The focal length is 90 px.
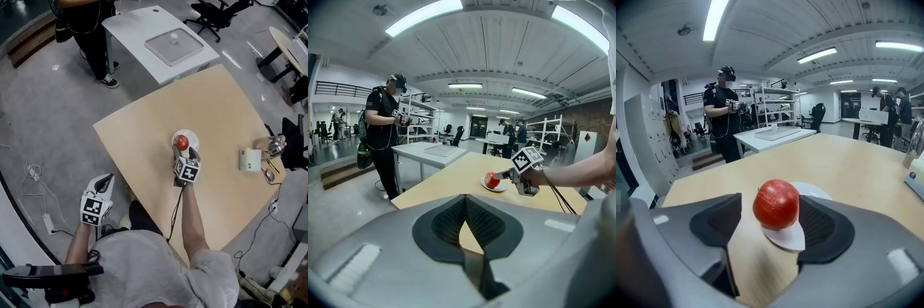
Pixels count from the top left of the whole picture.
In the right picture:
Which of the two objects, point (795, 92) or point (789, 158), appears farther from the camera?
point (795, 92)

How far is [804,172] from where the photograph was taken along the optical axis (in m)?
0.276

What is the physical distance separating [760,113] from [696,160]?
2709 millimetres

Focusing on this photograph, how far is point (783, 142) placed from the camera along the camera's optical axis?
1.885 ft

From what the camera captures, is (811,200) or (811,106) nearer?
(811,200)

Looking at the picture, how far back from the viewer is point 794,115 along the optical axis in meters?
4.176

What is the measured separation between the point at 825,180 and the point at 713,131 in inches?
46.50

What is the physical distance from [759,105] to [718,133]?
2899 mm

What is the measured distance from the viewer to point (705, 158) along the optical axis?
2.227 m

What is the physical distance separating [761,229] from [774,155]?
1.043ft

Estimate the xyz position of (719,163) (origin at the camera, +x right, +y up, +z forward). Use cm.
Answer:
(-125.5, -25.5, 210.7)

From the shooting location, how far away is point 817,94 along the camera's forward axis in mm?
4856

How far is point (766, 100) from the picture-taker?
2.699 m

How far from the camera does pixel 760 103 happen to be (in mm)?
3003

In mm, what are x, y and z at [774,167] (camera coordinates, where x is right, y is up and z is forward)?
(16, -51, 323)

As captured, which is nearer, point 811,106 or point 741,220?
point 741,220

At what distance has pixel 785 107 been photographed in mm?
3497

